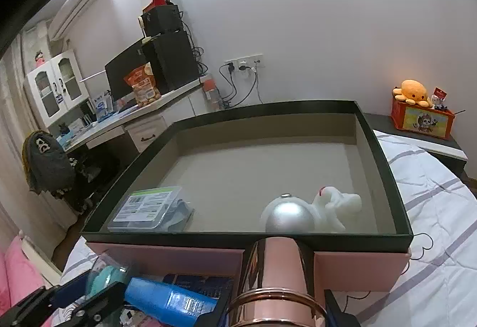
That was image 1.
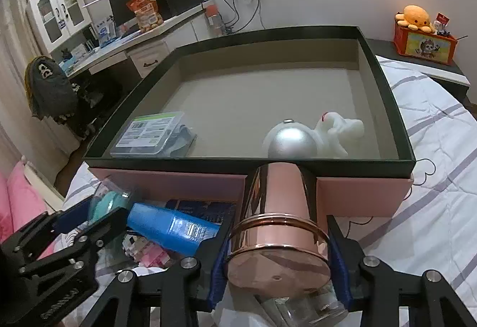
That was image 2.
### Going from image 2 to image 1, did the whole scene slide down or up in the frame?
down

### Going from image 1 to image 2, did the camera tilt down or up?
down

